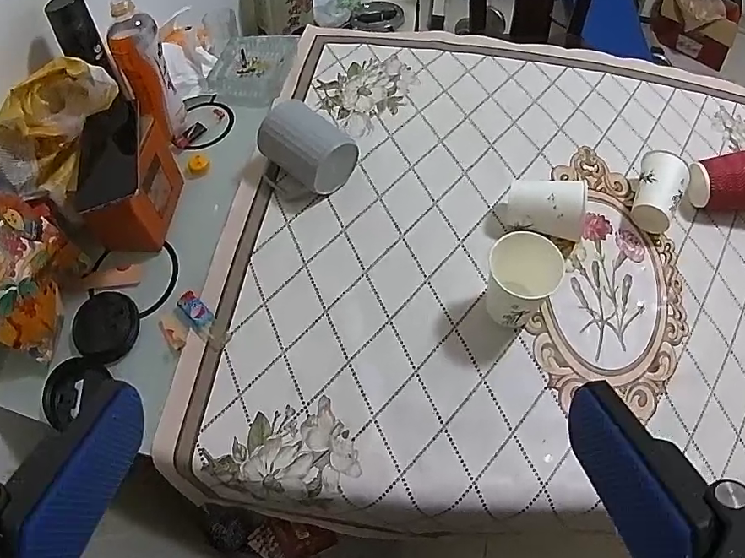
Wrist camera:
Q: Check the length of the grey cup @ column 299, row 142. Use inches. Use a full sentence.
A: Taking its longest dimension, the grey cup @ column 299, row 142 measures about 4.8 in.
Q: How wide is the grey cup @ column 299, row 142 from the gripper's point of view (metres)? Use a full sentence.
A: The width of the grey cup @ column 299, row 142 is 0.080 m.
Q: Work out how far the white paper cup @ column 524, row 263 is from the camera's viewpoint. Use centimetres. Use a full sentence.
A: The white paper cup @ column 524, row 263 sits 46.9 cm from the camera.
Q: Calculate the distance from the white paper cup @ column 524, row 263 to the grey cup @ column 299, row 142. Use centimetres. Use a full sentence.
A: A string stretched from the white paper cup @ column 524, row 263 to the grey cup @ column 299, row 142 would measure 28.8 cm.
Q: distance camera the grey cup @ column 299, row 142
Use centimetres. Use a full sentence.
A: The distance from the camera to the grey cup @ column 299, row 142 is 59.1 cm.
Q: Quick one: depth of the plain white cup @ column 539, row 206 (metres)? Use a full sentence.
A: The distance from the camera to the plain white cup @ column 539, row 206 is 0.546 m.
